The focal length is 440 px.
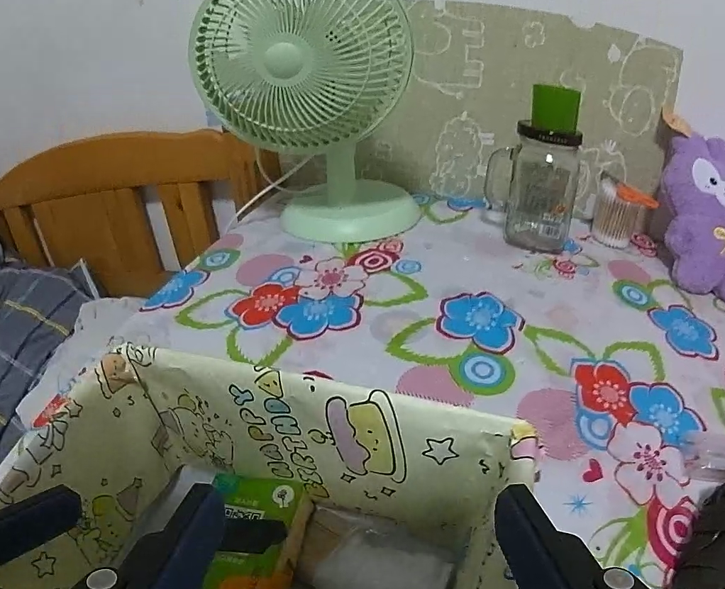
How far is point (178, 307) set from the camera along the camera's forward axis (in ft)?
1.322

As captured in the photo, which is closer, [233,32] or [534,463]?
[534,463]

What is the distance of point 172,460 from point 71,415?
0.079 m

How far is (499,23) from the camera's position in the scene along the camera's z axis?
0.469m

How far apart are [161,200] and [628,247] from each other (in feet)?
2.542

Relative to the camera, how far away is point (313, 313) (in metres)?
0.382

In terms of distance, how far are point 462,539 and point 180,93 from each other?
2.402 ft

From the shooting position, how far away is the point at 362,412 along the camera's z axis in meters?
0.164

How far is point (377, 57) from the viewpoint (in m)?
0.355

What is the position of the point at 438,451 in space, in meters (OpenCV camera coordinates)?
(0.030, 0.060, 0.159)

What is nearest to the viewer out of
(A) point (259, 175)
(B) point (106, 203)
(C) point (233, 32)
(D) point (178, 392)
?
(D) point (178, 392)

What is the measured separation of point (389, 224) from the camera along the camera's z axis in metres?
0.507

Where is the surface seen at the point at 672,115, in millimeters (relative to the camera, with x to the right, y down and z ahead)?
(402, -260, 437)

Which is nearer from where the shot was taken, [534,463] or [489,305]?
[534,463]

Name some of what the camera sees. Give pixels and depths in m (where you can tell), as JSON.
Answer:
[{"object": "cotton swab tub", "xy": [618, 217], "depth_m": 0.473}, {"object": "clear-wrapped white pack", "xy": [382, 579]}, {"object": "purple plush rabbit", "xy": [709, 210], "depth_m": 0.389}, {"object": "glass jar mug", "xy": [543, 188]}, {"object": "green tissue pack", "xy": [249, 549], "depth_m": 0.162}]

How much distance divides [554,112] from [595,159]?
17.1 centimetres

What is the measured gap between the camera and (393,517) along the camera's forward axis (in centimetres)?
18.8

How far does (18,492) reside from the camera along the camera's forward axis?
129mm
